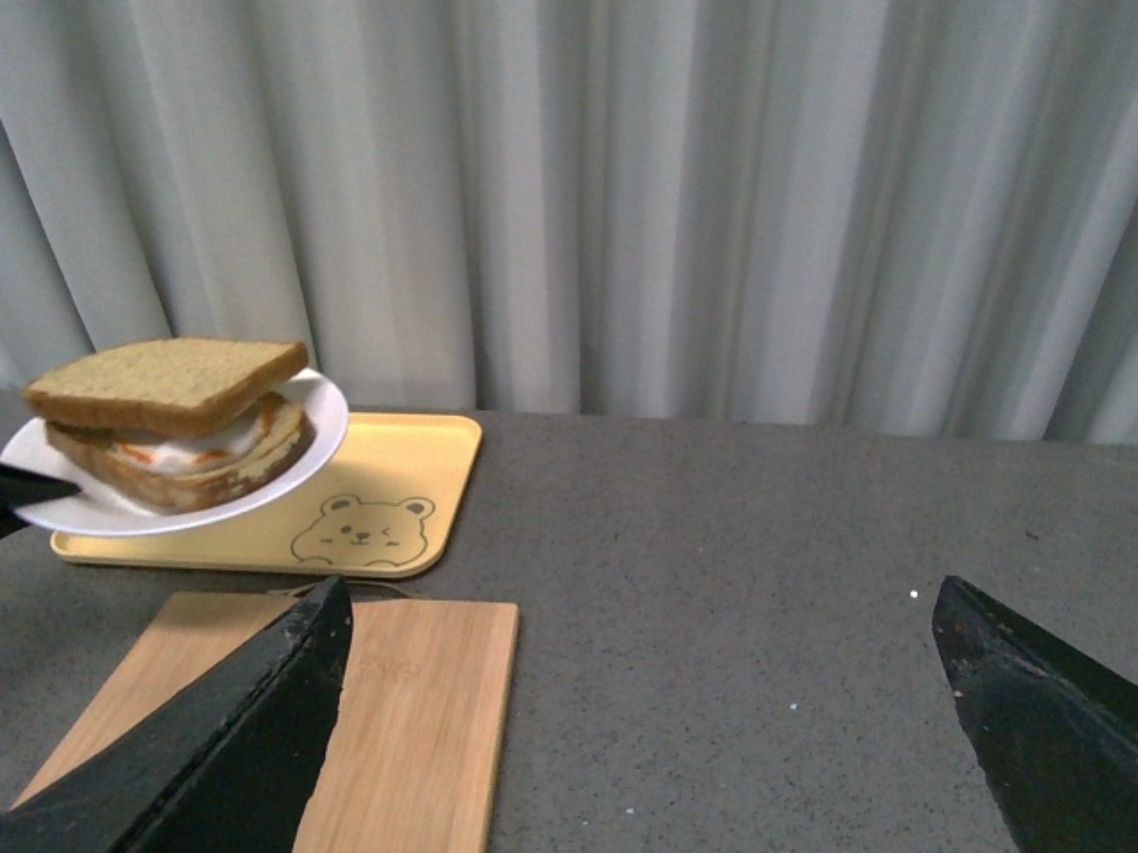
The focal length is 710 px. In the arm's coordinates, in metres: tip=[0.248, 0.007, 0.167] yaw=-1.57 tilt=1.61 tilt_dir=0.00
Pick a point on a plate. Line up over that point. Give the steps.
Plate: pixel (326, 423)
Spot straight below the gripper: below the picture
Gap right in the picture ≈ -0.179 m
Gap up in the picture ≈ 0.350 m
Picture right, in the arm's axes = (cos(yaw), sin(yaw)) = (cos(-1.57), sin(-1.57)) = (0.001, -1.000)
Picture up, in the arm's axes = (-sin(yaw), cos(yaw)) = (1.000, 0.001)
Move = gap right * picture right + gap up * picture up = -0.179 * (0.001, -1.000) + 0.350 * (1.000, 0.001) = (0.350, 0.179) m
New position = tip + move = (0.248, 0.007) + (0.350, 0.179) = (0.598, 0.186) m
Distance to move = sqrt(0.350^2 + 0.179^2) = 0.393 m
Already lined up (within 0.02 m)? 0.393 >= 0.02, so no
